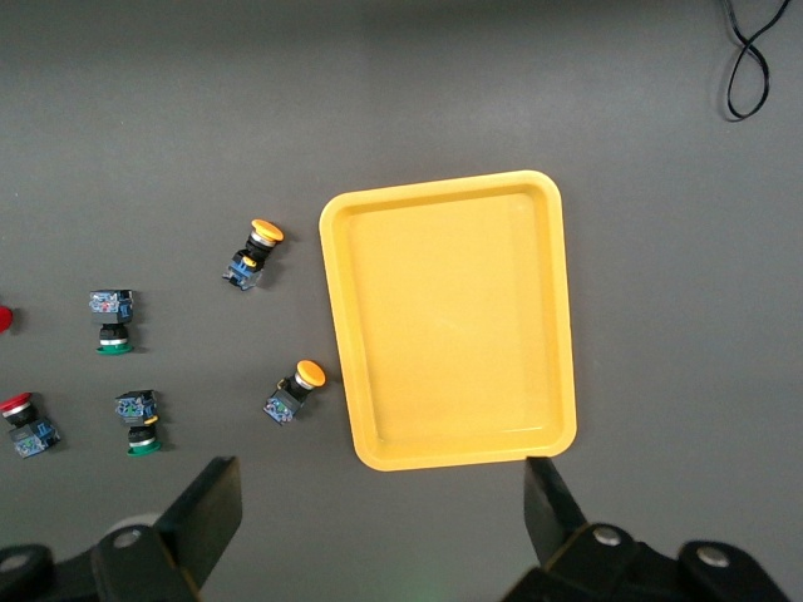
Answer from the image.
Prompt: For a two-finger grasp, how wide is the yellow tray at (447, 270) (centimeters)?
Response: 26.5 cm

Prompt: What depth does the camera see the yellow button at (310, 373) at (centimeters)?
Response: 57.9 cm

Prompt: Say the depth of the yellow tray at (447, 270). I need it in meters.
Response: 0.566 m

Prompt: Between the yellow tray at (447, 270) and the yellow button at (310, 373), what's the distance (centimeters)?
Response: 20.3 cm

